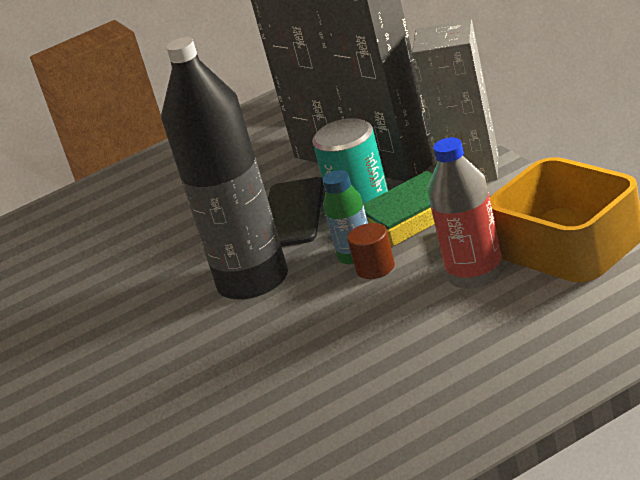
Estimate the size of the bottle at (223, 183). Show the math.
Actual span ≈ 31.7 cm
Opposite edges: (177, 39), (260, 295)
Span in pixels = √((260 - 177)² + (295 - 39)²) = 269 px
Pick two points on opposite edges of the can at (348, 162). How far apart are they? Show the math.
Actual span ≈ 9.2 cm
Opposite edges: (338, 120), (356, 190)
Span in pixels = √((356 - 338)² + (190 - 120)²) = 72 px
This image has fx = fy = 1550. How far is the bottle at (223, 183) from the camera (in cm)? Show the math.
Depth = focal length · actual span / span in pixels = 1550 · 31.7 / 269 = 182.7 cm
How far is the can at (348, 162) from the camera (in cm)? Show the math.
Depth = focal length · actual span / span in pixels = 1550 · 9.2 / 72 = 198.1 cm
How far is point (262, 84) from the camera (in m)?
4.471
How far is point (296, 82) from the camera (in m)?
1.974
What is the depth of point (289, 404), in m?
1.607
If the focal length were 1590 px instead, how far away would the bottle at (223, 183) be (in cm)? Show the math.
Depth = focal length · actual span / span in pixels = 1590 · 31.7 / 269 = 187.4 cm
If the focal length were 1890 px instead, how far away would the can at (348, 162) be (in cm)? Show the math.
Depth = focal length · actual span / span in pixels = 1890 · 9.2 / 72 = 241.5 cm
